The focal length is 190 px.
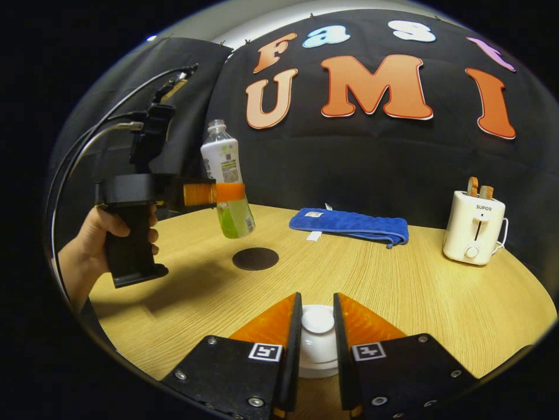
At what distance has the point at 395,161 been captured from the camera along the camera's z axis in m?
0.43

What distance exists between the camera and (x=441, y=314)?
0.13 meters

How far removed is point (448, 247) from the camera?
252 millimetres

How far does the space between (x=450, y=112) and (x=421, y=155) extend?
187 millimetres

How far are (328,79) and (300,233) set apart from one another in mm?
585

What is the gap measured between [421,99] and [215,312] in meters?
0.69

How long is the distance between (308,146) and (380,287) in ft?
1.76

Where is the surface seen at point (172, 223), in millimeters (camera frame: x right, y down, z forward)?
(-414, 54, 623)

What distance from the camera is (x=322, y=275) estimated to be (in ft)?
0.92

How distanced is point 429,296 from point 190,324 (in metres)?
0.33

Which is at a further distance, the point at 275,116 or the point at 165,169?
the point at 165,169

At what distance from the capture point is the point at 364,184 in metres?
0.52

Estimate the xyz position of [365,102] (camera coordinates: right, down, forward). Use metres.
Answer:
(0.237, -0.371, 0.425)

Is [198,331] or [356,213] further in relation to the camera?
[356,213]

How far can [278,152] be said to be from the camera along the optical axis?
2.240ft

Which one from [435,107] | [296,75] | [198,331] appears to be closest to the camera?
[198,331]

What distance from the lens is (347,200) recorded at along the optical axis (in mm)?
574

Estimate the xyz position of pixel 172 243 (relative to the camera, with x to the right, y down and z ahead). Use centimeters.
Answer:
(-29.5, 9.7, 43.3)

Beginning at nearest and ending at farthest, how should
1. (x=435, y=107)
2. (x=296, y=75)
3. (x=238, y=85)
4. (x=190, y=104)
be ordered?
1. (x=435, y=107)
2. (x=296, y=75)
3. (x=238, y=85)
4. (x=190, y=104)

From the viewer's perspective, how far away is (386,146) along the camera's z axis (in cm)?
43.6

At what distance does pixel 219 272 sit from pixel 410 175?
541 mm

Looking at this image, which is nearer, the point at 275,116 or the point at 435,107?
the point at 435,107

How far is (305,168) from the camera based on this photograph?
2.081 ft
